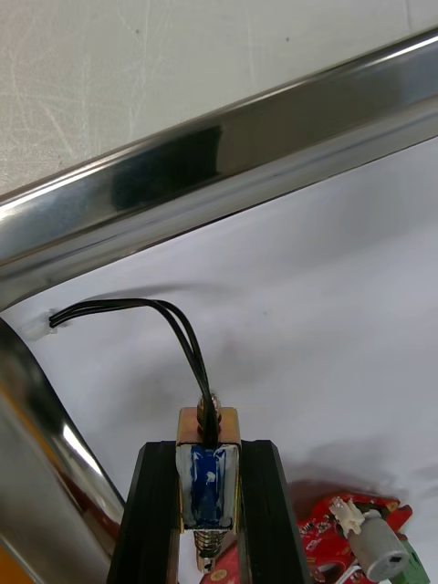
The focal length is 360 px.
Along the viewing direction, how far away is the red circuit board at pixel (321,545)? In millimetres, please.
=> 133 millimetres
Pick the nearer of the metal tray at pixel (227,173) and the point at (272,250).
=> the metal tray at pixel (227,173)
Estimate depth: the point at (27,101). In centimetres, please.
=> 9 centimetres
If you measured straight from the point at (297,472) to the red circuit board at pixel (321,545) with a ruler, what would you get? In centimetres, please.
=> 3 centimetres
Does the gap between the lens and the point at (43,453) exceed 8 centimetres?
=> yes
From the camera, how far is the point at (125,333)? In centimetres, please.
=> 11 centimetres
